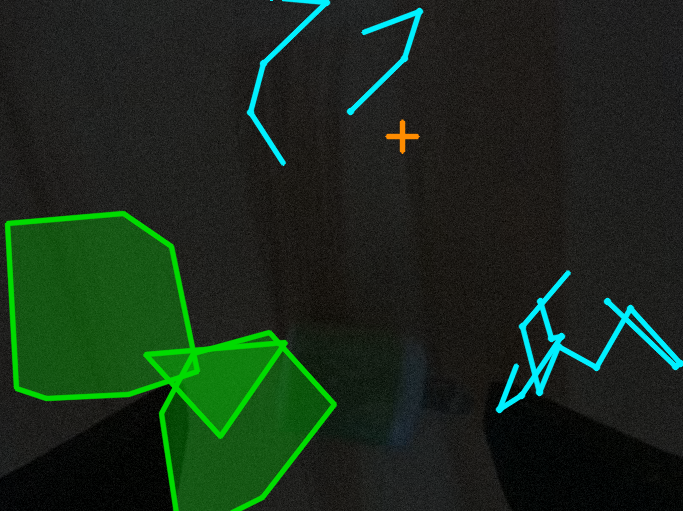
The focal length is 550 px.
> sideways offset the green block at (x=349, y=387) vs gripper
0.006 metres to the right
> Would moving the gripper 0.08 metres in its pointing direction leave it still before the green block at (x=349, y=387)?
No
